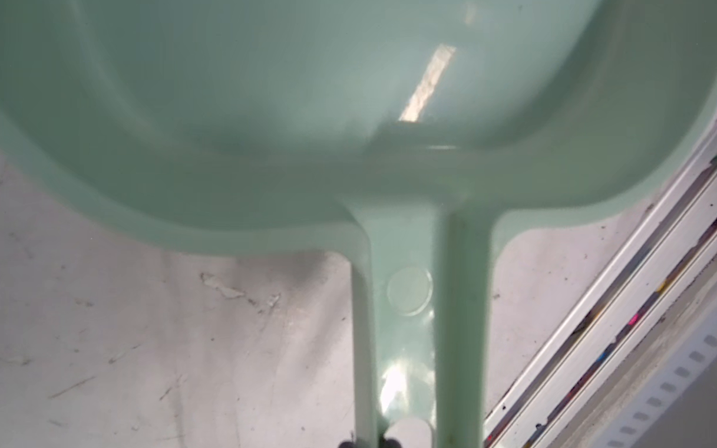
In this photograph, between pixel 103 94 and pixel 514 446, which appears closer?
pixel 103 94

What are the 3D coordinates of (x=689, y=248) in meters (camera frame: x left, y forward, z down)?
(-0.146, 0.169, 0.010)

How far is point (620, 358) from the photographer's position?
191mm

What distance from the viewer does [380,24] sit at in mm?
90

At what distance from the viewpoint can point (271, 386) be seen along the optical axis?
130mm

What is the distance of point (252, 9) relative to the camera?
0.08 metres

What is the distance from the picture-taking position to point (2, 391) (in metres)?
0.10

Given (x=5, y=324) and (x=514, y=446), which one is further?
(x=514, y=446)

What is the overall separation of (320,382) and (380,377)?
2.28 inches

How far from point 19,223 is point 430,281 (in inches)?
3.56

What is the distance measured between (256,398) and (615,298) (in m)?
0.15

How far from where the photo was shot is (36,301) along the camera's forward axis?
9.8 cm

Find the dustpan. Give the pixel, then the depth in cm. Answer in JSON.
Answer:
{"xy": [281, 45], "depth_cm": 8.7}

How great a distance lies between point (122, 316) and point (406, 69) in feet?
0.30

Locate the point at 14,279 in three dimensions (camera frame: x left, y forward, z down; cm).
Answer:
(7.9, 9.4, 1.2)

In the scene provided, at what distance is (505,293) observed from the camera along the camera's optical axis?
0.14 meters

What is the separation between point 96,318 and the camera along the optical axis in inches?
4.08

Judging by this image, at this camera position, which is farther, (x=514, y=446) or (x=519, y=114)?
(x=514, y=446)
